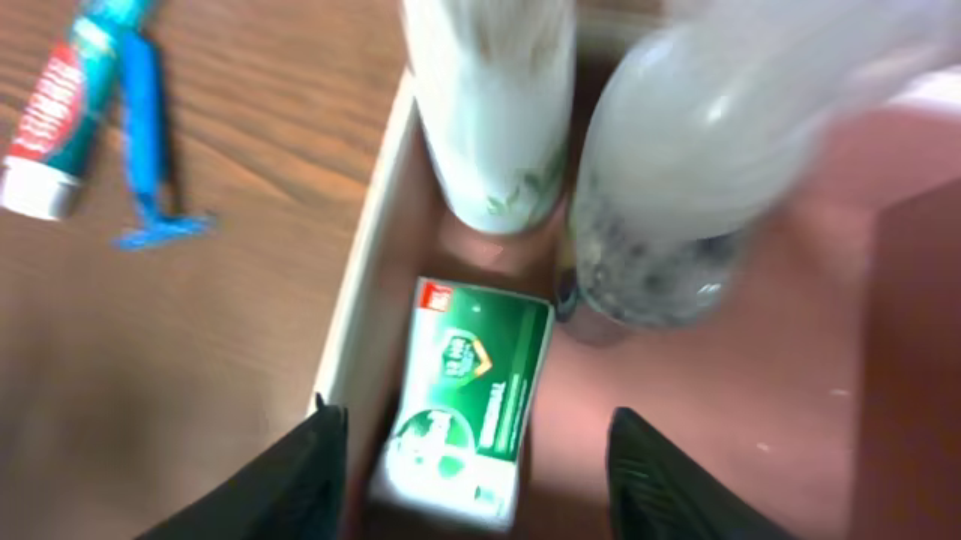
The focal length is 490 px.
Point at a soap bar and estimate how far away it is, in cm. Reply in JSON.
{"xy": [445, 474], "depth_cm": 17.9}
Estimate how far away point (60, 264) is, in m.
0.240
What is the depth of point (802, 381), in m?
0.203
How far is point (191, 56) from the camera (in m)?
0.259
